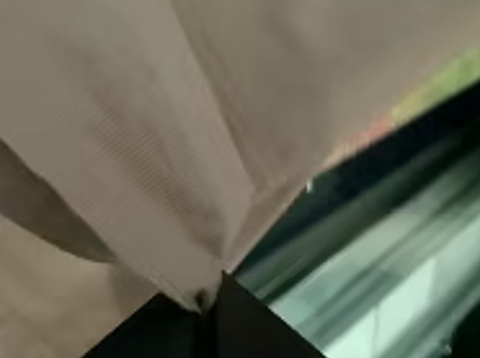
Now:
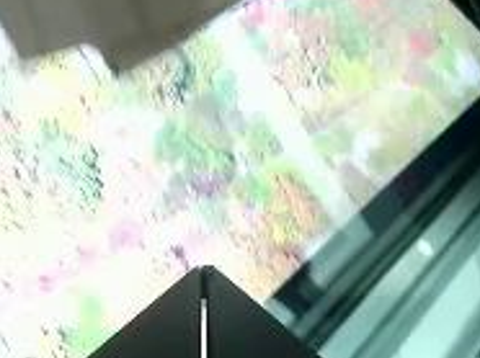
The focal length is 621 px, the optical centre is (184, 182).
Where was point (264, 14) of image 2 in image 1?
out of view
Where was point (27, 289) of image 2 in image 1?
out of view
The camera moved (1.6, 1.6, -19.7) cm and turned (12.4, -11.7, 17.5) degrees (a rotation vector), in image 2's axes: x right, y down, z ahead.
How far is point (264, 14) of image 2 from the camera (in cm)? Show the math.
Same point in image 1: out of view, so can't triangulate
Depth ~ 55.0 cm
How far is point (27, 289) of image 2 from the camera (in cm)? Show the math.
Same point in image 1: out of view, so can't triangulate
Depth ~ 39.6 cm
